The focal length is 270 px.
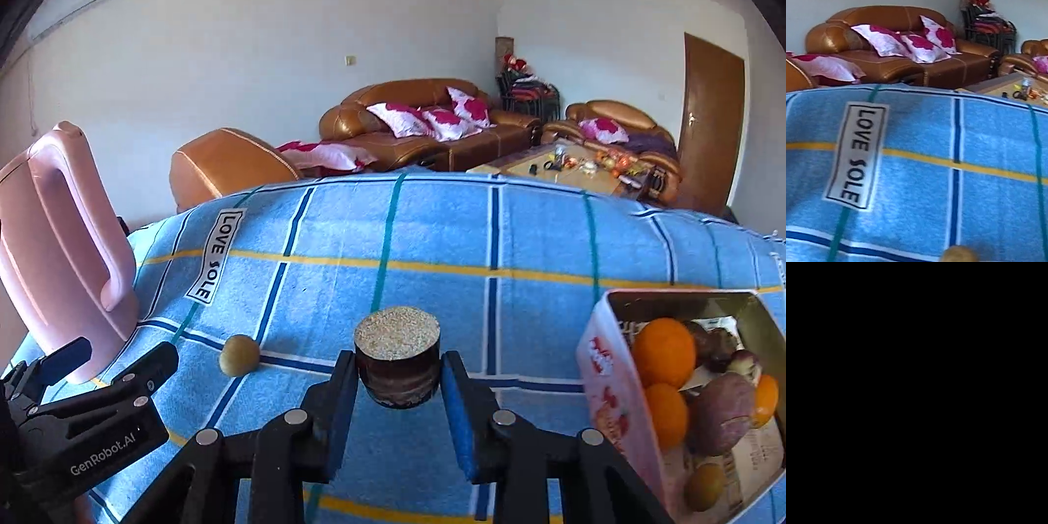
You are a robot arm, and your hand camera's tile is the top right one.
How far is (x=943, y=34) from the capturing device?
286.3 centimetres

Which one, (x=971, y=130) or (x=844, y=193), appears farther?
(x=971, y=130)

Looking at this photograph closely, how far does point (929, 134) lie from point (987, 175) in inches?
2.25

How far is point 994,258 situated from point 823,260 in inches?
4.47

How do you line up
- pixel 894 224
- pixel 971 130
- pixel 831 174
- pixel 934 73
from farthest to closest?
pixel 934 73 → pixel 971 130 → pixel 831 174 → pixel 894 224

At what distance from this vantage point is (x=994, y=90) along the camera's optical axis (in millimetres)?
1632

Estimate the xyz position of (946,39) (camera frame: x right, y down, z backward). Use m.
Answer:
(0.354, -1.009, -2.852)

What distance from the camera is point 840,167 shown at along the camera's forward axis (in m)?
0.199

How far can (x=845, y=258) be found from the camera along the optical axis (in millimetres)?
144

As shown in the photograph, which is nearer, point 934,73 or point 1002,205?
point 1002,205

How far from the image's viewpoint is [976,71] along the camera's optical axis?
2756mm

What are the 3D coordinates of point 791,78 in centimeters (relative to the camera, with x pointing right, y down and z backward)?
(-38.8, -18.6, -79.6)

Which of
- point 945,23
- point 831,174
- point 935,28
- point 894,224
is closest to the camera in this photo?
point 894,224

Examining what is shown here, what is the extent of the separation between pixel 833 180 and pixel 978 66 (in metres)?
2.815

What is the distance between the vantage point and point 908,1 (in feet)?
9.896

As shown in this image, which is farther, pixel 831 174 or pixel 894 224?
pixel 831 174

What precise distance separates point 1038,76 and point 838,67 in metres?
2.414

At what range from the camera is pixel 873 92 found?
0.816 ft

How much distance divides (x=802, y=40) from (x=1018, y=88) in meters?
1.748

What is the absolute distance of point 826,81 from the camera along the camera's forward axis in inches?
46.30

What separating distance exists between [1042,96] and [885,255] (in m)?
1.807

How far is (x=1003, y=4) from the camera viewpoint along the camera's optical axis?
3.719 m

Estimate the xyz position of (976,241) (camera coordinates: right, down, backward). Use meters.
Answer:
(0.044, 0.074, -0.174)
